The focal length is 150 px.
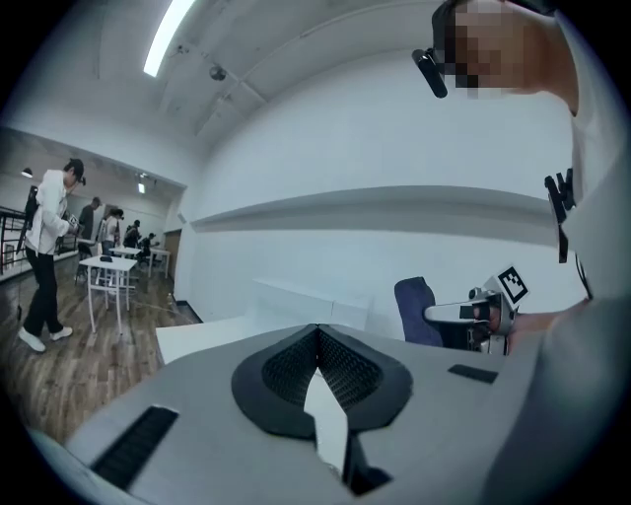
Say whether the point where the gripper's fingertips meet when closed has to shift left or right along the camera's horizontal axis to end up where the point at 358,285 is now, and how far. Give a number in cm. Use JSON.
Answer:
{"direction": "right", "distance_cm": 22.0}

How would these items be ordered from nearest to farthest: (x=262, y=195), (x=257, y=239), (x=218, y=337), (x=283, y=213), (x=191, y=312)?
(x=218, y=337) → (x=262, y=195) → (x=283, y=213) → (x=257, y=239) → (x=191, y=312)

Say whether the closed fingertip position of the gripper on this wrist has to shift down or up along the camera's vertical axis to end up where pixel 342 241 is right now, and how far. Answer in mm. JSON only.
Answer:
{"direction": "up", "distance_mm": 114}

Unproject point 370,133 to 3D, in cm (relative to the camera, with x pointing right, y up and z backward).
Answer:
(30.1, 65.9, -67.7)

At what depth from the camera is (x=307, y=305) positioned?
444 mm

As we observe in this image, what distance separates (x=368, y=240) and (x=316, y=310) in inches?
20.24

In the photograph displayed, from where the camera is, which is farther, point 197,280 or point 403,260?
point 197,280

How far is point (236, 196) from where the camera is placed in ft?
4.242

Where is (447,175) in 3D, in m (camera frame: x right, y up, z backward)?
(0.555, 0.325, -0.469)

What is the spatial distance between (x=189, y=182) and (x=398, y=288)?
3574 mm

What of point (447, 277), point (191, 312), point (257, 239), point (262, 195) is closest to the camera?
point (447, 277)

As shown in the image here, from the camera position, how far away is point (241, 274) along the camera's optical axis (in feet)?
4.423

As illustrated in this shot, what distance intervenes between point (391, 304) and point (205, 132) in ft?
12.611

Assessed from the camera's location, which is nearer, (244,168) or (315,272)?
(315,272)

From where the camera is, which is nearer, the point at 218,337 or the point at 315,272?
the point at 218,337

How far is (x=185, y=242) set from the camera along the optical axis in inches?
93.07

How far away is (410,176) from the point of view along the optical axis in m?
0.551

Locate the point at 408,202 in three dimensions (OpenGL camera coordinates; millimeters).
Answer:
(488, 257, -691)

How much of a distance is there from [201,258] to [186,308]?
102.0cm

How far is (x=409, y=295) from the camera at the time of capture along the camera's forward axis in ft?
0.707

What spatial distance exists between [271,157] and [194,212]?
1967 mm

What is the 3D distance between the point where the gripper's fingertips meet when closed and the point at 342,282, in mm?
740

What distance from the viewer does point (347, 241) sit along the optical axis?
0.846m

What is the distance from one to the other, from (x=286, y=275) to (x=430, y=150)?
3.671 feet

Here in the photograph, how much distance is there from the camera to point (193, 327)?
51.3 centimetres

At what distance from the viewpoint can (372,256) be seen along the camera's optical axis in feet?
2.499

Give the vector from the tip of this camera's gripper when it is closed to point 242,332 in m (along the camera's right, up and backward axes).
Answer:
(-0.350, -0.324, -0.486)
